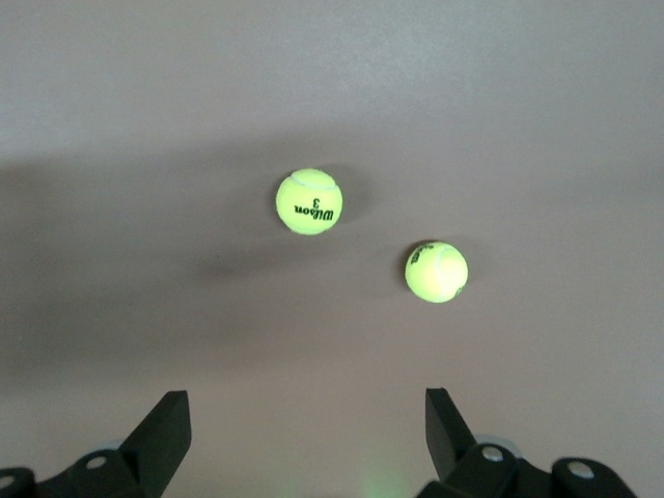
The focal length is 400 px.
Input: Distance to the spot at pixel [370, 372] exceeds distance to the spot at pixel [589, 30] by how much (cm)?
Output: By about 14.2cm.
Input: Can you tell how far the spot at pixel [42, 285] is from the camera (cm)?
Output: Somewhere near 48.6cm.
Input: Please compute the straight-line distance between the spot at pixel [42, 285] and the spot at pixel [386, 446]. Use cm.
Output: They're about 51.2cm apart.
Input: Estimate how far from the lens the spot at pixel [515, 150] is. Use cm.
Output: Its depth is about 44.3cm.
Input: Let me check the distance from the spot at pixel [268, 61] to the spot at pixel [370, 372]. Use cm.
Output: 40.1cm or so.
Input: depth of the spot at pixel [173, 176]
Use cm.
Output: Maybe 44.4cm.
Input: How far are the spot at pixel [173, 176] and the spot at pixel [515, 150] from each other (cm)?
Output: Roughly 38.0cm in a straight line.
